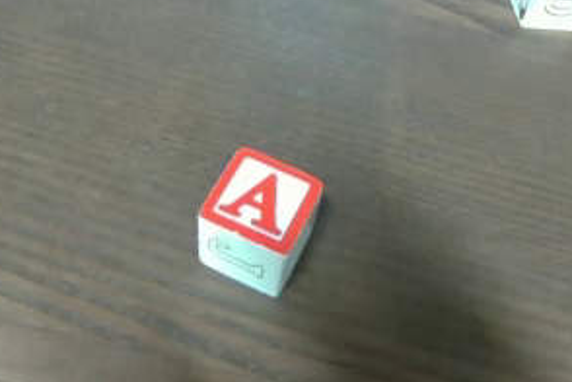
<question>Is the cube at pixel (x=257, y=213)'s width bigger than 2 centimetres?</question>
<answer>yes</answer>
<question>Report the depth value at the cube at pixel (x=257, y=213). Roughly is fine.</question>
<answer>19 centimetres or so.</answer>
